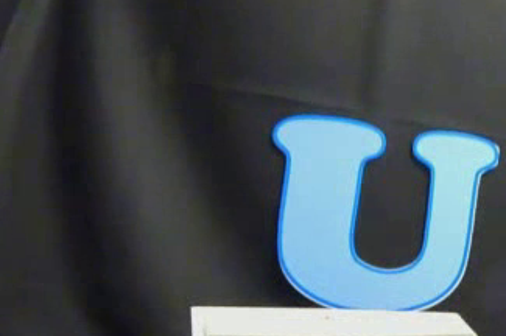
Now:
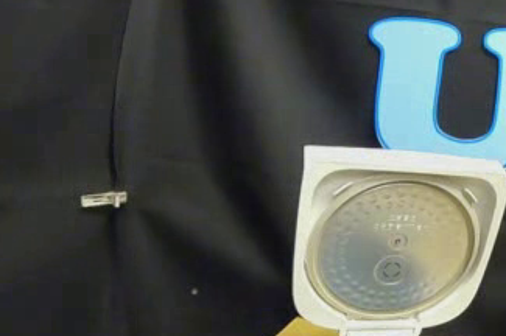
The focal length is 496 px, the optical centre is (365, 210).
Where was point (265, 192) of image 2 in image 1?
[141, 327]
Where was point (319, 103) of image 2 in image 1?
[208, 218]
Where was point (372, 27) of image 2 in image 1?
[278, 126]
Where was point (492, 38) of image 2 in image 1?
[423, 143]
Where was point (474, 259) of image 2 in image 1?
out of view
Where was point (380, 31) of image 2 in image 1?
[287, 132]
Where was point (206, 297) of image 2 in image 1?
out of view
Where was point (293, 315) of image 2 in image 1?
out of view
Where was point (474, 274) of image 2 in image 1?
out of view
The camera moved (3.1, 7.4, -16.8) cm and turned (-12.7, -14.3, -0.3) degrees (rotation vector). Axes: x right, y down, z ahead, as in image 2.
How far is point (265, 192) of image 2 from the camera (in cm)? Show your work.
In image 1: (141, 327)
Lens distortion: too large to triangulate
Depth ~ 92.5 cm
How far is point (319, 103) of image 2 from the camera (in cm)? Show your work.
In image 1: (208, 218)
Lens distortion: too large to triangulate
Depth ~ 87.5 cm
